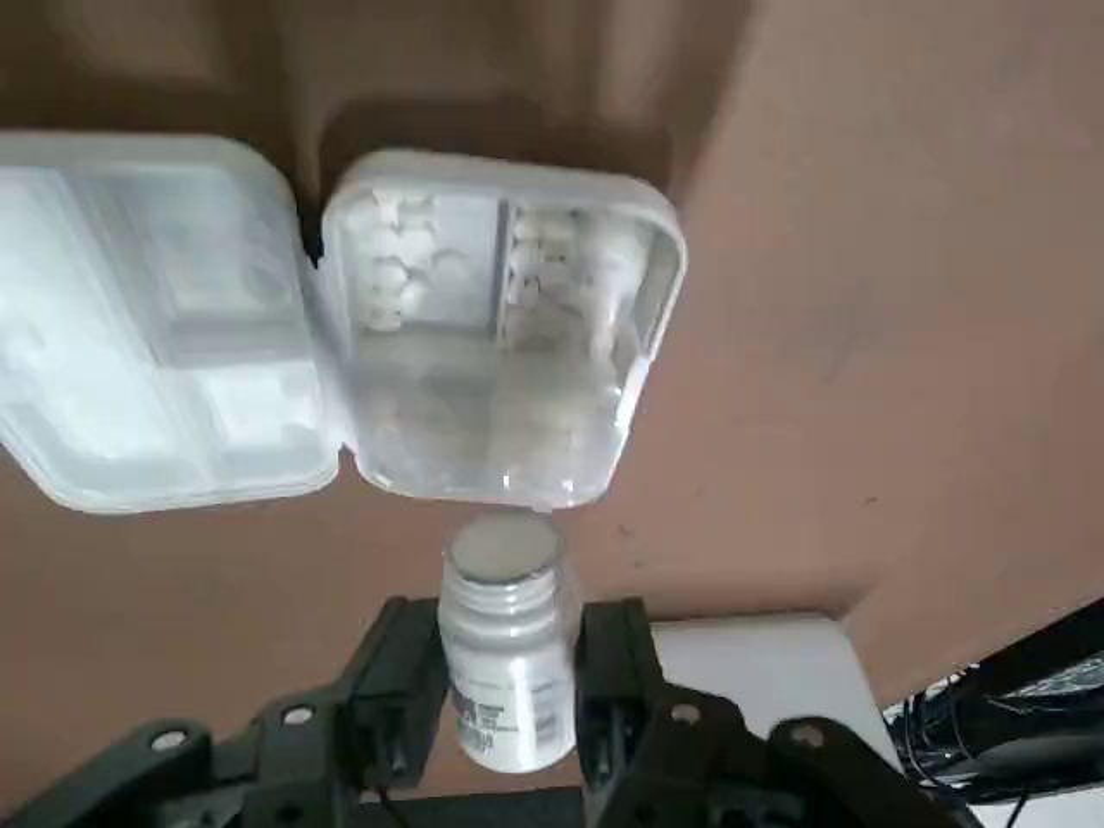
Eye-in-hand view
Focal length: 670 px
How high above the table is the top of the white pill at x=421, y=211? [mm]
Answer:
About 17 mm
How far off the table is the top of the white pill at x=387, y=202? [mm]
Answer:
About 17 mm
